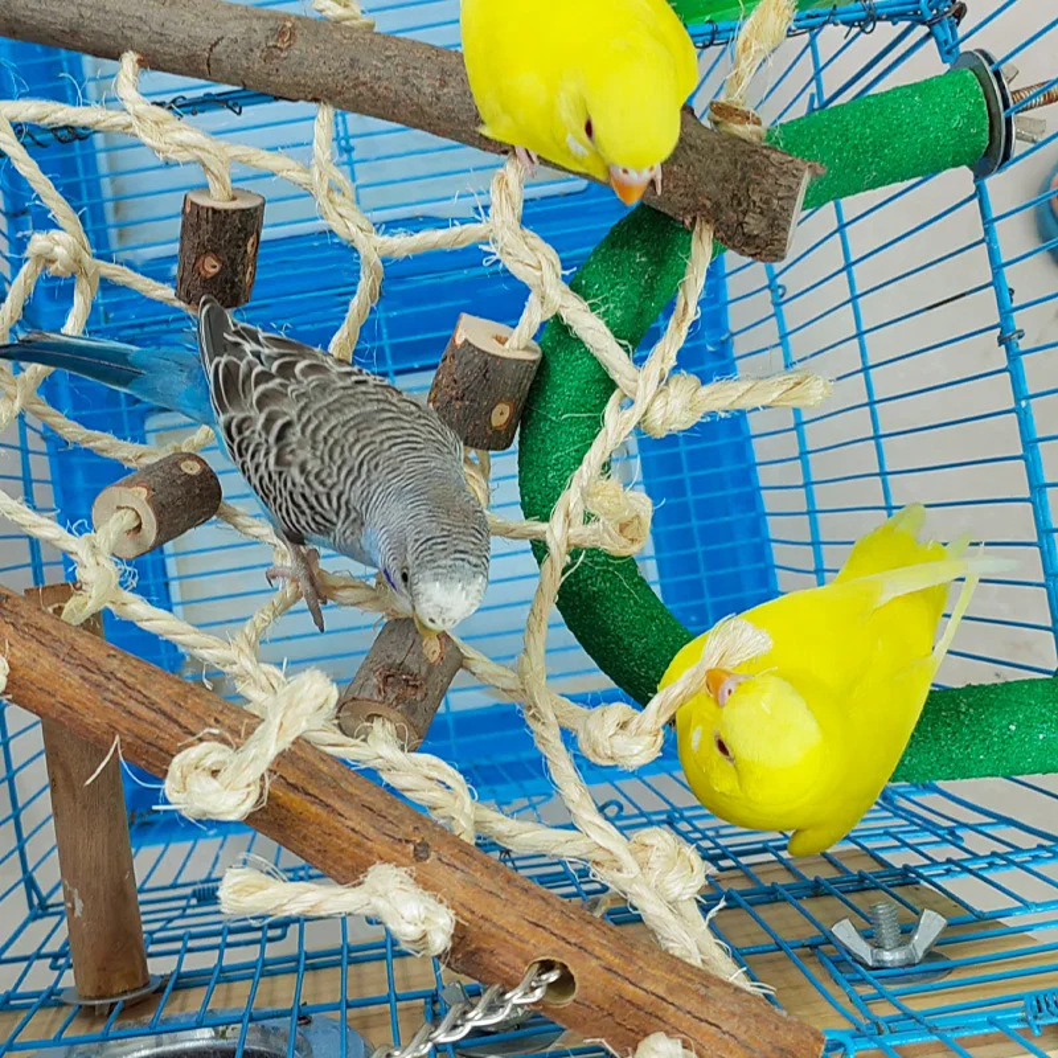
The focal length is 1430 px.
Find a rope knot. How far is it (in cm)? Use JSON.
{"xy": [340, 899], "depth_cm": 34.8}
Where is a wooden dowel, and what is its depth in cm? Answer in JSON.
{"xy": [93, 847], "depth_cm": 49.0}
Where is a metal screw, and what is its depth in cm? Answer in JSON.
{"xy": [890, 938], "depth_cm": 46.4}
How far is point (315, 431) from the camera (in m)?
0.470
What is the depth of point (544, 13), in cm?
39.8
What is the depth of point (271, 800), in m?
0.364
